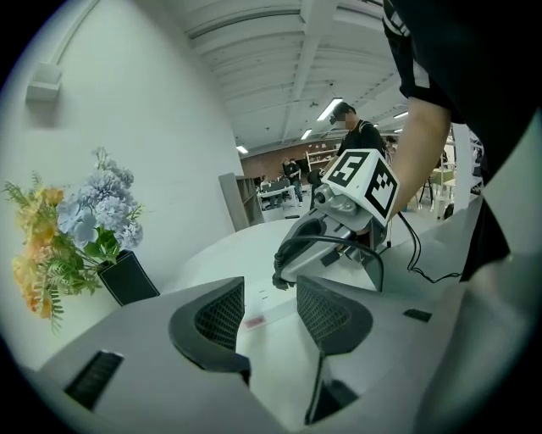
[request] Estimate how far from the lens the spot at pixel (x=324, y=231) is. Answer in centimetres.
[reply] That's 16.0 cm.
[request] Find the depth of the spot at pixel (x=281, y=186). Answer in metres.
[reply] 3.711 m, roughly.
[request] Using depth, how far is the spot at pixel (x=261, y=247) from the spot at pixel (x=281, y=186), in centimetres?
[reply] Roughly 350.5 cm.
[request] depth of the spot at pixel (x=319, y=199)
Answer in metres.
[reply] It's about 0.181 m away.
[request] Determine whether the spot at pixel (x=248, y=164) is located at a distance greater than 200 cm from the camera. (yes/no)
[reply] yes
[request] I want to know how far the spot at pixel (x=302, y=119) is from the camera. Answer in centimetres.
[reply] About 322.8 cm from the camera.
